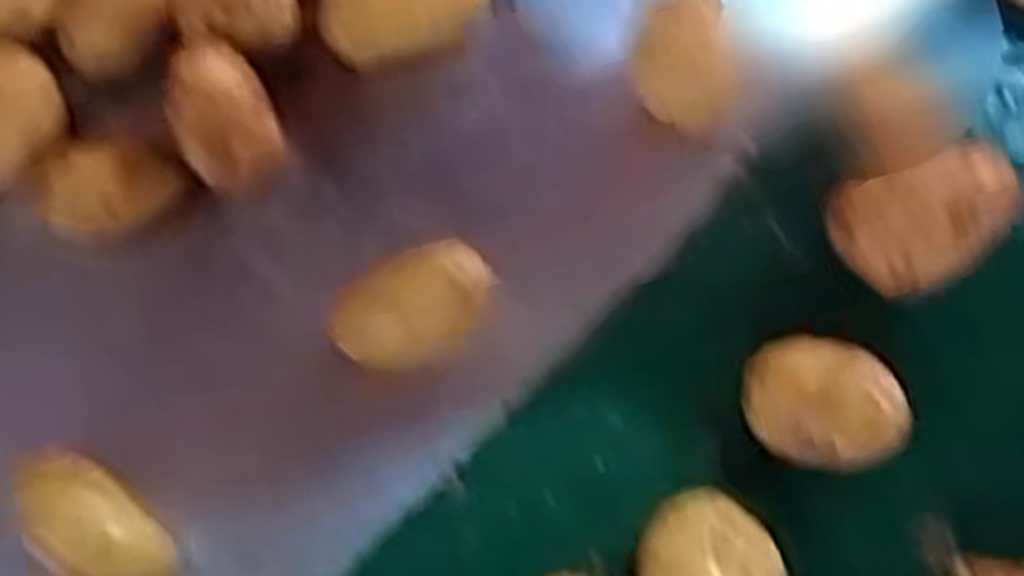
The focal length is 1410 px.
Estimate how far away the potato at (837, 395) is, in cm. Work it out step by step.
Edges: (740, 405), (910, 405)
True size ≈ 5.3 cm
Size in the image = 910 − 740 = 170 px
Distance = focal length × true size ÷ size in the image = 1410 × 5.3 ÷ 170 = 44.0 cm
